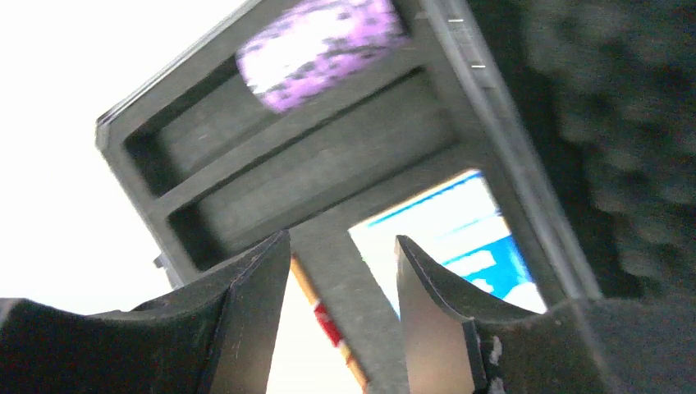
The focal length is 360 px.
Check whether the distance from the camera to the blue-white card box located at (447, 230) exceeds 130 millimeters.
=> yes
In terms of depth, which comes first from the camera: pixel (98, 17) or pixel (627, 56)?
=> pixel (627, 56)
I want to know how far pixel (418, 43) is from the camera. In mm, please. Digits only.
=> 156
Which is further off, pixel (626, 226) or pixel (201, 259)?
=> pixel (201, 259)
please estimate depth for pixel (350, 80)
In mm, please. Digits only.
=> 167
